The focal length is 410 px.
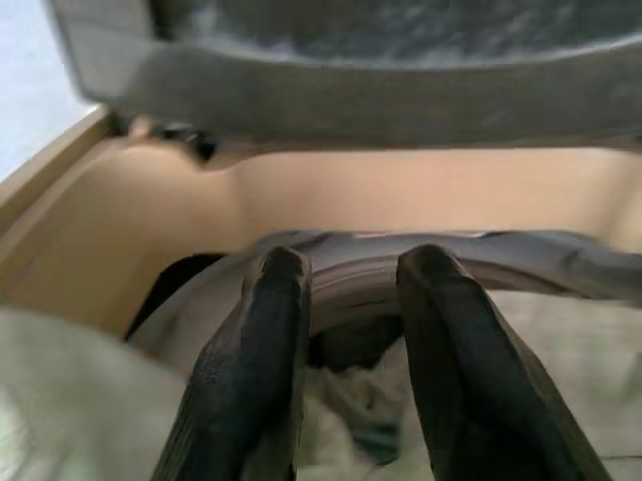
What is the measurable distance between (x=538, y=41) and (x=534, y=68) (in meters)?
0.014

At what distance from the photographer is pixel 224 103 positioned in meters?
0.238

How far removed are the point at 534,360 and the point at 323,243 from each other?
0.804ft

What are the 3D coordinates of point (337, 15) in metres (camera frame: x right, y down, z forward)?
(0.008, -0.118, 0.219)

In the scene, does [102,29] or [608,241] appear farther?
[608,241]

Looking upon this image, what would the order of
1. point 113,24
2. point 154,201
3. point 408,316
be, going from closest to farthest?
point 408,316
point 113,24
point 154,201

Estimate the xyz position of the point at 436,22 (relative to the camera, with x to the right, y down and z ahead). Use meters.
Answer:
(0.061, -0.114, 0.220)

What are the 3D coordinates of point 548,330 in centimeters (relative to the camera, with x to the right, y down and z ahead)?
(13.4, 5.7, 24.2)

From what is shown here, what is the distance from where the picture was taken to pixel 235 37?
0.223 m

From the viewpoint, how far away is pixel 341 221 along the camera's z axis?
0.286 meters

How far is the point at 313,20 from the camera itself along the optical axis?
0.723ft

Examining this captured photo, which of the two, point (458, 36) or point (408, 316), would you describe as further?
point (458, 36)

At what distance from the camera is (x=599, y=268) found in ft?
0.978

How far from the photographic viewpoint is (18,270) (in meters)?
0.188

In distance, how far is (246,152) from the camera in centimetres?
26.0

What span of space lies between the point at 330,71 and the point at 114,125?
143mm

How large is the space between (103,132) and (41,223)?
3.09 inches

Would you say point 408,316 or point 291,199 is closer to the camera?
point 408,316

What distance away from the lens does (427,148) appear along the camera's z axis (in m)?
0.248

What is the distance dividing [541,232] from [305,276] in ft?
0.926

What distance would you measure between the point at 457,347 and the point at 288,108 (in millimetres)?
204

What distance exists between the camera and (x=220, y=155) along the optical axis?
0.865 ft

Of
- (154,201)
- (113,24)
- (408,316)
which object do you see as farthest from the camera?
(154,201)
